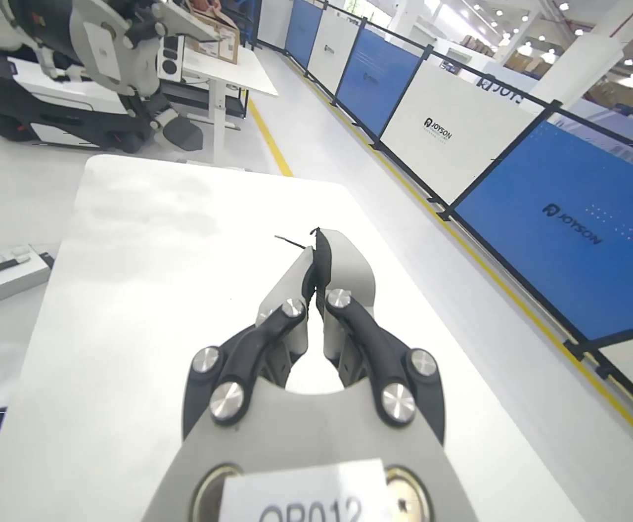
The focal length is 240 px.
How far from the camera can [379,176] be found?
7.854 ft

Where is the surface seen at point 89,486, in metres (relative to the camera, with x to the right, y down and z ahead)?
(-0.189, 0.194, 0.175)

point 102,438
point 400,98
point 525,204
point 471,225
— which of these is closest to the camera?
point 102,438

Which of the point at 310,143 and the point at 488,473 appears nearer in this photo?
the point at 488,473

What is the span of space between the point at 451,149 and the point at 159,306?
2.68 metres

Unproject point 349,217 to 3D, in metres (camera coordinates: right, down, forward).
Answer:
(0.078, -0.082, 0.581)

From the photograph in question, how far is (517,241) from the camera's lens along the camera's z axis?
1881mm

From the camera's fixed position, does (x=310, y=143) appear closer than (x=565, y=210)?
No

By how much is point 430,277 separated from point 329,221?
1.38 meters

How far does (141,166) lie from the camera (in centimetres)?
42.0

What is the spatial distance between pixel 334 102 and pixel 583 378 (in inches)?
161.43

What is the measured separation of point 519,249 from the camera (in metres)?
1.88

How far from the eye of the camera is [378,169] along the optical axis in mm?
2508

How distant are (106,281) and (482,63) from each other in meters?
4.14

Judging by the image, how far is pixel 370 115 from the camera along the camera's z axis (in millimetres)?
3007

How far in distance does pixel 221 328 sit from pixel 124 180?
324 mm

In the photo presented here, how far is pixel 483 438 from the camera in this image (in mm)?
325

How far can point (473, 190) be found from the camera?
2107 millimetres

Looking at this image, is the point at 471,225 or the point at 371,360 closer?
the point at 371,360

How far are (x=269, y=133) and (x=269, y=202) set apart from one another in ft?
6.28

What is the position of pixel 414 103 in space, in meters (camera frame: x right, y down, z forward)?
(1.054, -1.620, 2.474)

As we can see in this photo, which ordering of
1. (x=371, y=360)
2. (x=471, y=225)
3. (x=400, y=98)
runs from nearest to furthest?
(x=371, y=360), (x=471, y=225), (x=400, y=98)

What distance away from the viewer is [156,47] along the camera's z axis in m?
0.22
